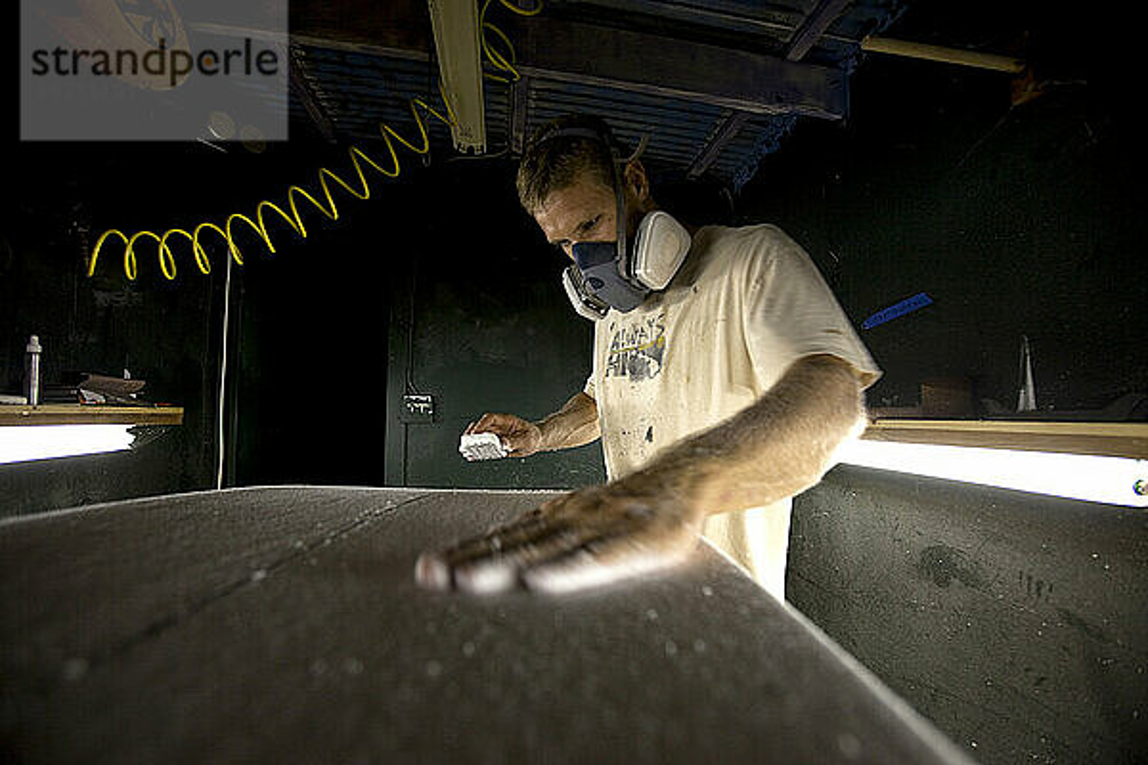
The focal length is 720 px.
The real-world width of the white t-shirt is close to 1.6ft.
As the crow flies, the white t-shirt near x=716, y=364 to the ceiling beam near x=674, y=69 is 4.1ft.
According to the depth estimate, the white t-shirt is 3.9ft from the camera.
